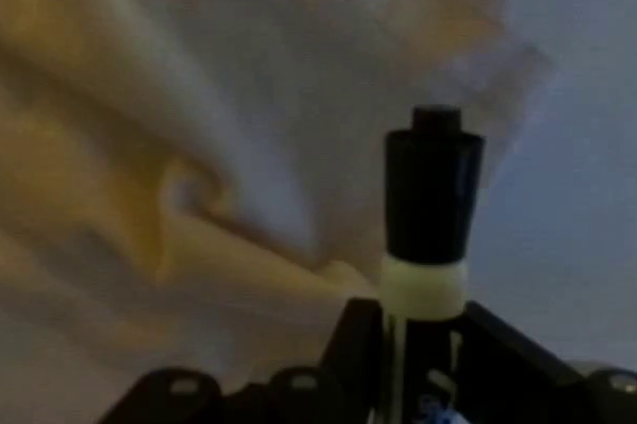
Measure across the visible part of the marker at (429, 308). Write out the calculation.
Physical size: about 1.6 cm
Edges: (381, 304), (462, 312)
Size in pixels = sqrt((462 - 381)^2 + (312 - 304)^2) = 81 px
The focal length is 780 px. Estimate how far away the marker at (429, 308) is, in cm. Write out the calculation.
Distance from the camera = focal length * physical size / size in pixels = 780 * 1.6 / 81 = 15.4 cm
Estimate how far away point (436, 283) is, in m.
0.149
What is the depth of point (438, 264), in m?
0.148
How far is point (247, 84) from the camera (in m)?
0.217
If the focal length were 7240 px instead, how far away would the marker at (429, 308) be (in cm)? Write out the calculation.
Distance from the camera = focal length * physical size / size in pixels = 7240 * 1.6 / 81 = 143.0 cm
